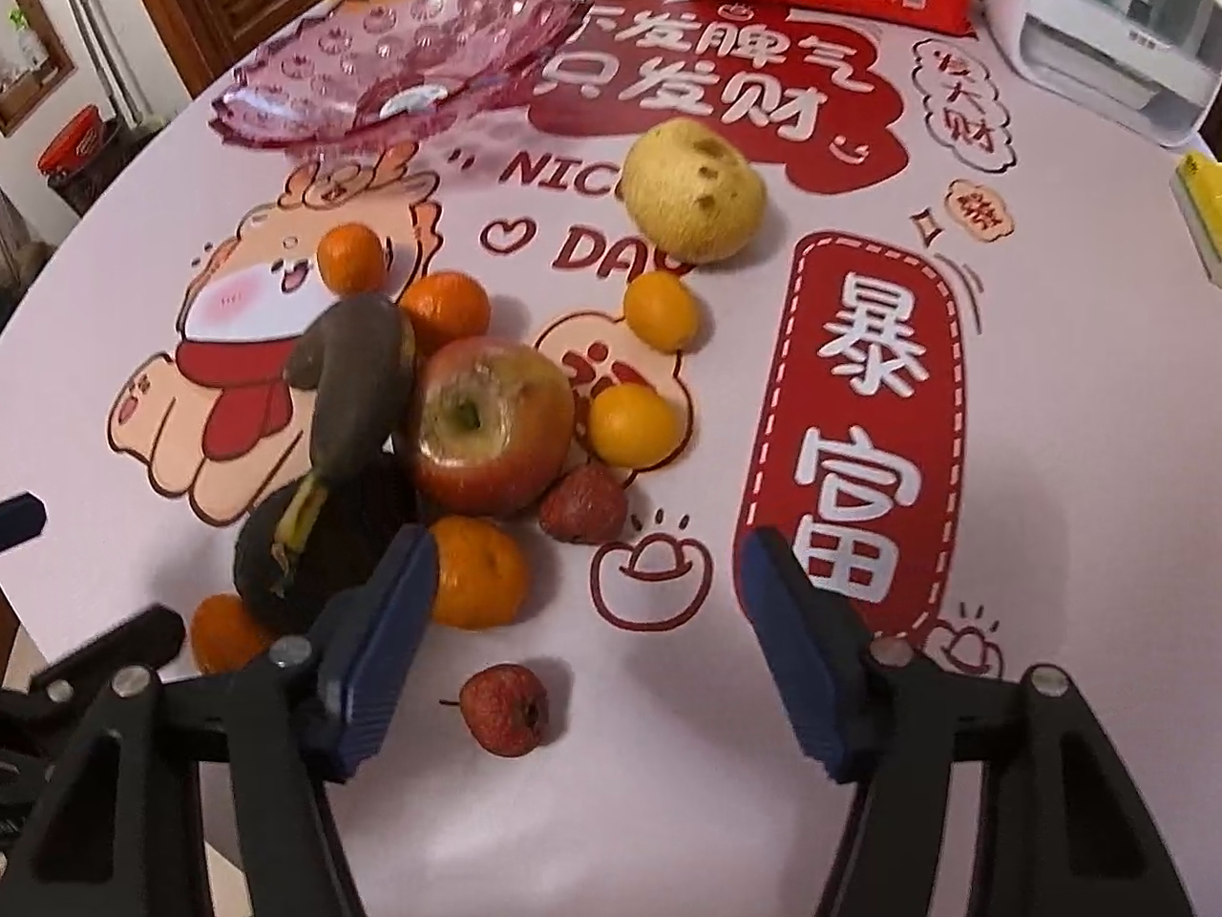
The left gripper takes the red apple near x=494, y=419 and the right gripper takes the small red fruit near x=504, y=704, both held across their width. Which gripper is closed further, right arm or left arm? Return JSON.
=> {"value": "right arm"}
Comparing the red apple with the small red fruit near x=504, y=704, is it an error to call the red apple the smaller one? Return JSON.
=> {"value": "yes"}
